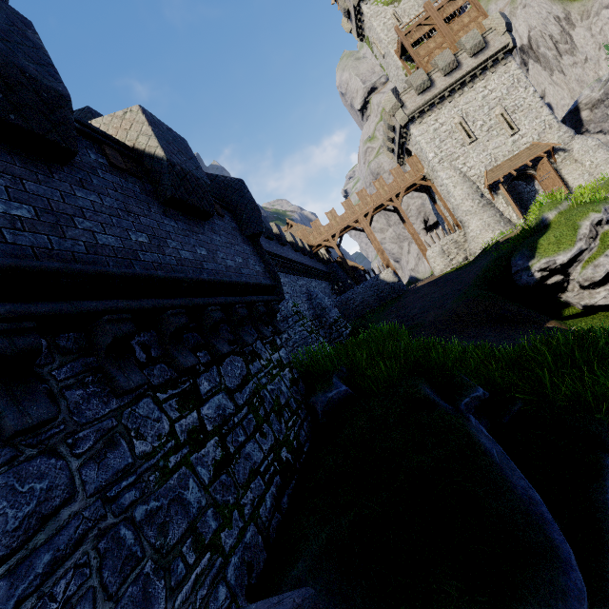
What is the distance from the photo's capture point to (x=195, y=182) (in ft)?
19.7

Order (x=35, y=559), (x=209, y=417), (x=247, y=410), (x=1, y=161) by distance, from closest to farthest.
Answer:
(x=35, y=559)
(x=1, y=161)
(x=209, y=417)
(x=247, y=410)

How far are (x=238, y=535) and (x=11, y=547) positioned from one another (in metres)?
2.38

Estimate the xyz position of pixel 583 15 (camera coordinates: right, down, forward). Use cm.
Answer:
(3775, -3903, 4116)

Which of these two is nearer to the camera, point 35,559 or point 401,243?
point 35,559

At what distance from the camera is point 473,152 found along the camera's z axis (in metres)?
27.9

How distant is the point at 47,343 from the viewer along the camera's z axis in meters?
2.97

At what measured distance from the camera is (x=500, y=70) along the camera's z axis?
88.9 ft

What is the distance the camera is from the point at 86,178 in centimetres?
395

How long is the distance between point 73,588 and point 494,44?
129ft

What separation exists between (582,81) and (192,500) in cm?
6388

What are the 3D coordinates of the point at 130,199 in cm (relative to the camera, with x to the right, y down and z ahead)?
(-262, -158, 459)

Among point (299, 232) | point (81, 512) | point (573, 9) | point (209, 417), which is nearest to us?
point (81, 512)

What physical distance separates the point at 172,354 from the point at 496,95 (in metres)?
35.6

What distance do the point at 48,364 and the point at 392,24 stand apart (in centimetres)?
4360

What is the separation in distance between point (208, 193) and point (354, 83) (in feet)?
297

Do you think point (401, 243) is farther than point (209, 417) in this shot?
Yes

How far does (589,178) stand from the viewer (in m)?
25.0

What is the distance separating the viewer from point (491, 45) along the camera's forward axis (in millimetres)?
26766

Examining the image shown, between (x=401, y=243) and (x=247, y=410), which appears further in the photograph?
(x=401, y=243)

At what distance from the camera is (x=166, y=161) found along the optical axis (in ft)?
17.3

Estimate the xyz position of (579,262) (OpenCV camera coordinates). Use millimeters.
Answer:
(13037, -2011, 14461)

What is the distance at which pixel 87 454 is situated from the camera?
109 inches
